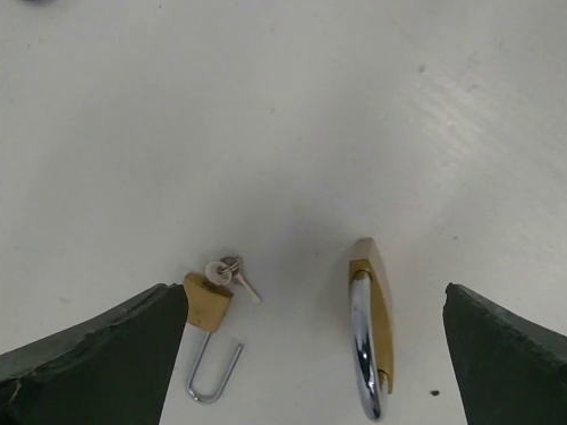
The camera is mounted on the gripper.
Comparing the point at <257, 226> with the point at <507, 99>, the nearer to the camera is the point at <507, 99>.
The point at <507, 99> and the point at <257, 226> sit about 14.7 centimetres from each other.
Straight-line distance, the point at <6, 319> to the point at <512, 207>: 32.8 centimetres.
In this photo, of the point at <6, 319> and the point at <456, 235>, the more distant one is the point at <6, 319>.
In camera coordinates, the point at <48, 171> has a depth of 28.4 centimetres.
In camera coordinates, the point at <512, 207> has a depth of 22.4 centimetres.
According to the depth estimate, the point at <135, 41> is 25.9 centimetres from the camera.
